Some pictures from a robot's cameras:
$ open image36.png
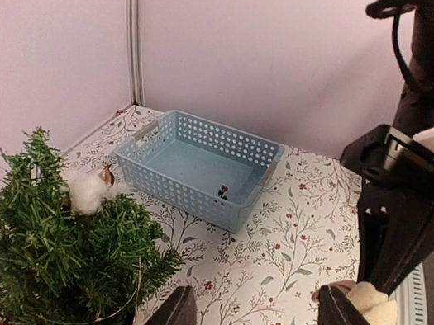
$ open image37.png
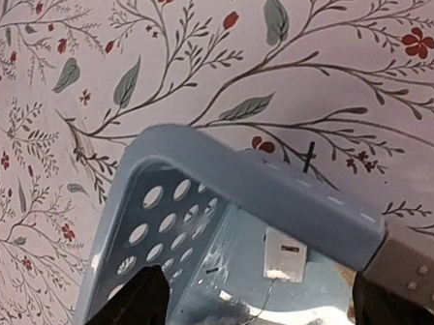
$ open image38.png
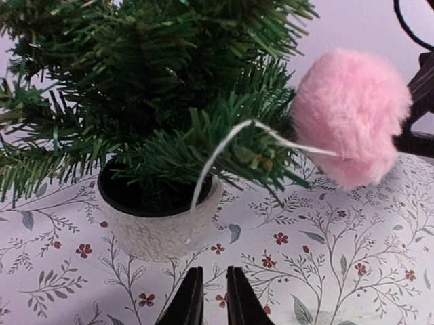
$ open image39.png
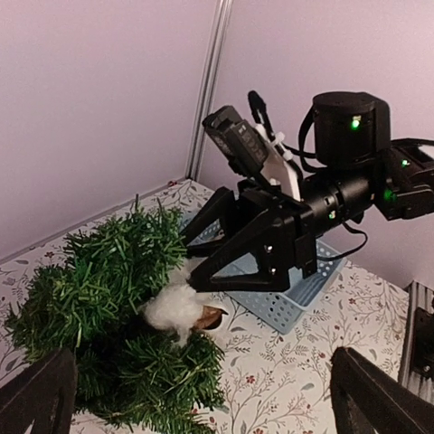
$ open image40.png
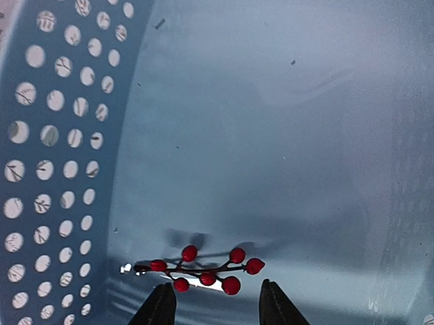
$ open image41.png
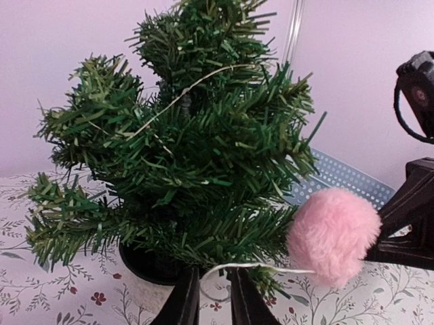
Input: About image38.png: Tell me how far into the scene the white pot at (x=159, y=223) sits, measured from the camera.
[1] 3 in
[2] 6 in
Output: [2]
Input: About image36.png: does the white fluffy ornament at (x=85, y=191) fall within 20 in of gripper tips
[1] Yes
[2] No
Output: [1]
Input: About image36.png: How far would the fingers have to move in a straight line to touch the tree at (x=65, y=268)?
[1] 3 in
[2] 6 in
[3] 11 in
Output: [2]
